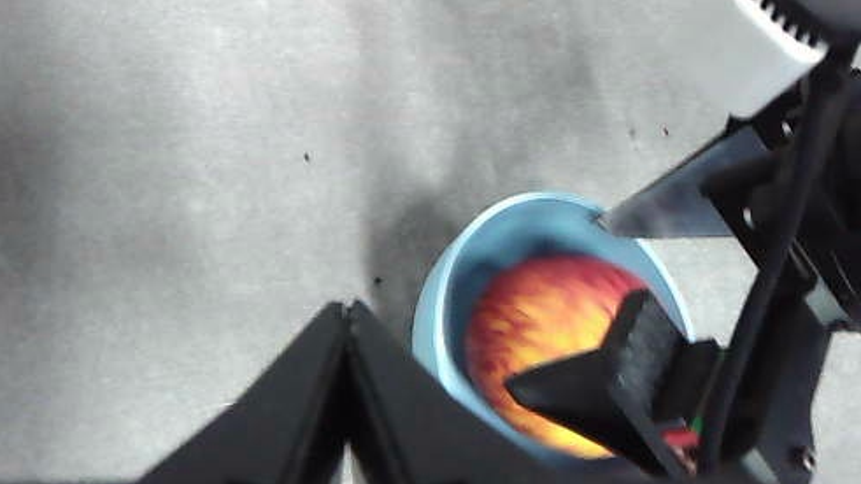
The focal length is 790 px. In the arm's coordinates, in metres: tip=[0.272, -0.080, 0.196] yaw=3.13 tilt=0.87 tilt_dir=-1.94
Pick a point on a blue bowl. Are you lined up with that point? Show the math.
Blue bowl: at (525, 227)
Going straight down, the gripper lands at: (149, 460)
Gap right in the picture ≈ 0.132 m
Gap up in the picture ≈ 0.088 m
Picture right, in the arm's axes = (cos(yaw), sin(yaw)) = (cos(3.13), sin(3.13)) = (-1.000, 0.012)
Picture up, in the arm's axes = (-sin(yaw), cos(yaw)) = (-0.012, -1.000)
Move = gap right × picture right + gap up × picture up = 0.132 × (-1.000, 0.012) + 0.088 × (-0.012, -1.000) = (-0.133, -0.086) m
New position = tip + move = (0.272, -0.080) + (-0.133, -0.086) = (0.139, -0.166) m
Distance to move = √((-0.133)² + (-0.086)²) = 0.158 m
Lined up (within 0.02 m)? 0.158 ≥ 0.02, so no
